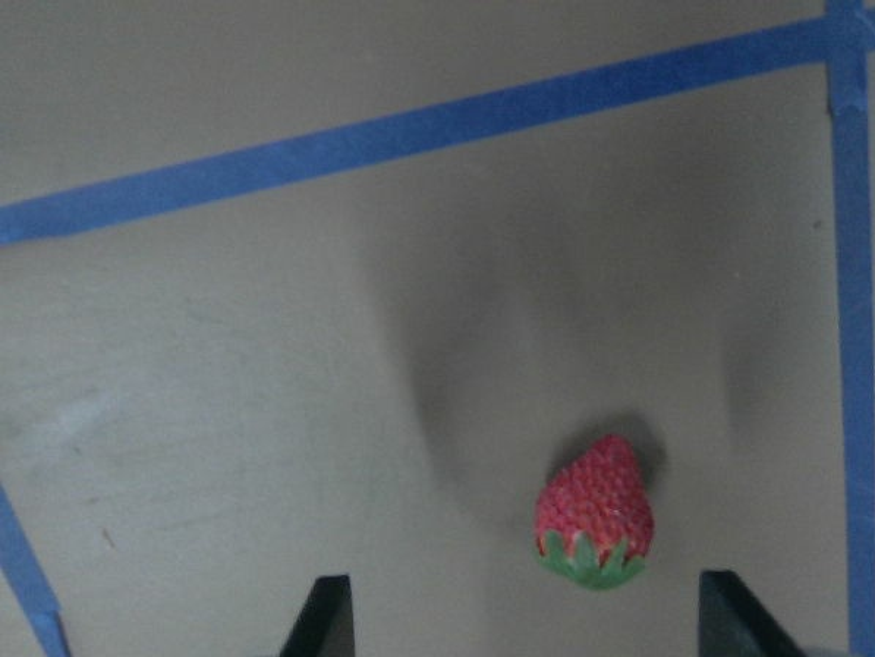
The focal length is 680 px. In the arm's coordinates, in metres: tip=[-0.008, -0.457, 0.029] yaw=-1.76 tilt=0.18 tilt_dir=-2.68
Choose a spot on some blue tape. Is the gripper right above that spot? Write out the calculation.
Blue tape: at (37, 600)
Where the gripper would land: (499, 519)
Offset right in the picture ~ -0.131 m
Offset up in the picture ~ -0.015 m
Picture right, in the arm's axes = (cos(yaw), sin(yaw)) = (cos(-1.76), sin(-1.76)) = (-0.188, -0.982)
Picture up, in the arm's axes = (-sin(yaw), cos(yaw)) = (0.982, -0.188)
Move = offset right * picture right + offset up * picture up = -0.131 * (-0.188, -0.982) + (-0.015) * (0.982, -0.188) = (0.010, 0.131) m
Goal = tip + move = (-0.008, -0.457) + (0.010, 0.131) = (0.002, -0.326) m
Distance to move = sqrt(0.010**2 + 0.131**2) = 0.131 m
Lined up (within 0.02 m)? 0.131 >= 0.02, so no
